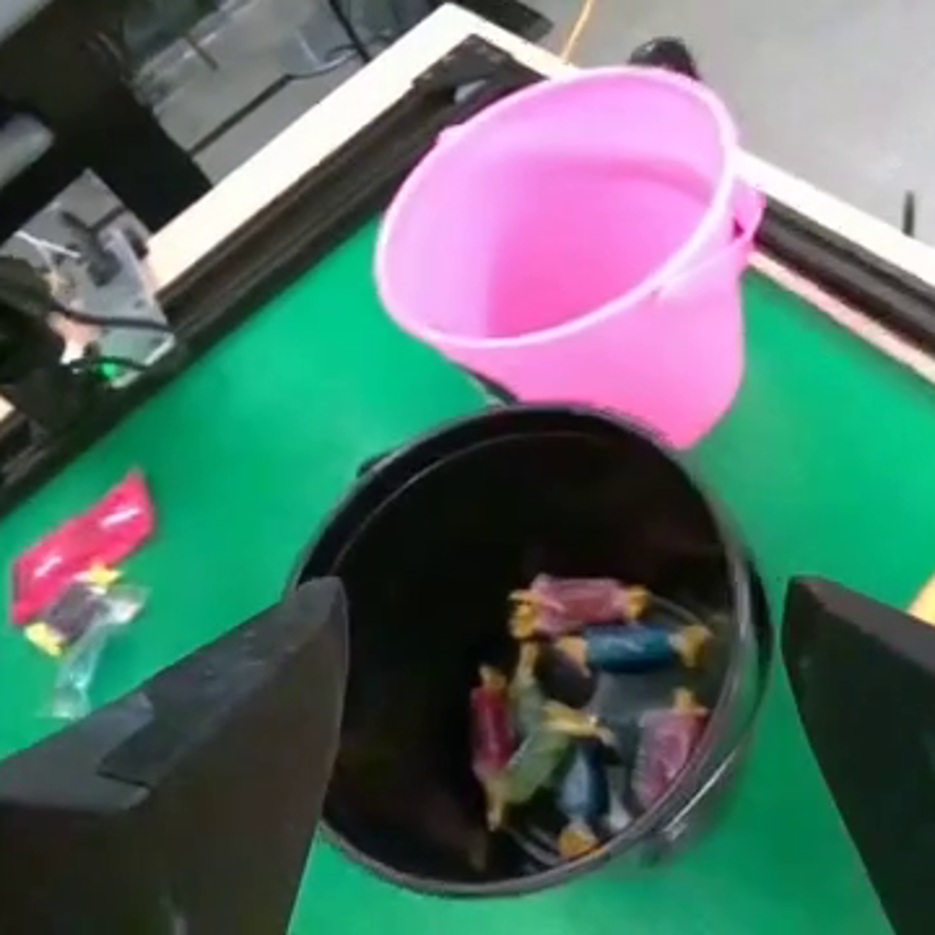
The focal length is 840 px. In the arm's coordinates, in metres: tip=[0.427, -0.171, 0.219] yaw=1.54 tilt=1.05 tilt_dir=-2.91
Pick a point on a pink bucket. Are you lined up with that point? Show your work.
Pink bucket: at (562, 248)
Where the gripper would land if lowered straight down: (807, 895)
Offset right in the picture: about -0.051 m
Offset up in the picture: about 0.279 m
Picture right, in the arm's axes = (cos(yaw), sin(yaw)) = (cos(1.54), sin(1.54)) = (0.031, 1.000)
Picture up, in the arm's axes = (-sin(yaw), cos(yaw)) = (-1.000, 0.031)
Move = offset right * picture right + offset up * picture up = -0.051 * (0.031, 1.000) + 0.279 * (-1.000, 0.031) = (-0.281, -0.042) m
Goal = tip + move = (0.427, -0.171) + (-0.281, -0.042) = (0.146, -0.213) m
Distance to move = sqrt((-0.281)^2 + (-0.042)^2) = 0.284 m
Lined up (within 0.02 m)? 0.284 >= 0.02, so no
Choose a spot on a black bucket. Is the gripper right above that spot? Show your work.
Black bucket: at (370, 562)
Where the gripper would land if lowered straight down: (807, 895)
Offset right in the picture: about -0.114 m
Offset up in the picture: about 0.097 m
Picture right, in the arm's axes = (cos(yaw), sin(yaw)) = (cos(1.54), sin(1.54)) = (0.031, 1.000)
Picture up, in the arm's axes = (-sin(yaw), cos(yaw)) = (-1.000, 0.031)
Move = offset right * picture right + offset up * picture up = -0.114 * (0.031, 1.000) + 0.097 * (-1.000, 0.031) = (-0.101, -0.111) m
Goal = tip + move = (0.427, -0.171) + (-0.101, -0.111) = (0.326, -0.282) m
Distance to move = sqrt((-0.101)^2 + (-0.111)^2) = 0.150 m
Lined up (within 0.02 m)? 0.150 >= 0.02, so no
